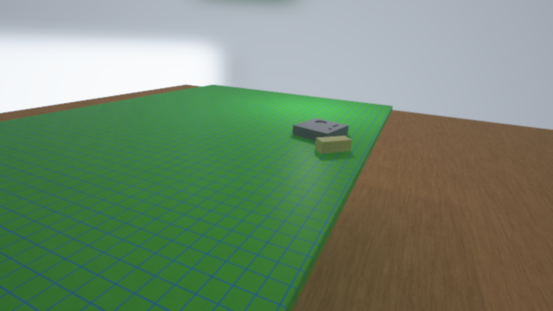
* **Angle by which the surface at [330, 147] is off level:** 90°
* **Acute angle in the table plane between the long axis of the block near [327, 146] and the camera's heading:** 69°
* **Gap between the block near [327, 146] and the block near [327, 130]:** 37 mm
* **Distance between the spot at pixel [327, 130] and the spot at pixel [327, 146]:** 130 mm
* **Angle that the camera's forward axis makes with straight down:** 69°
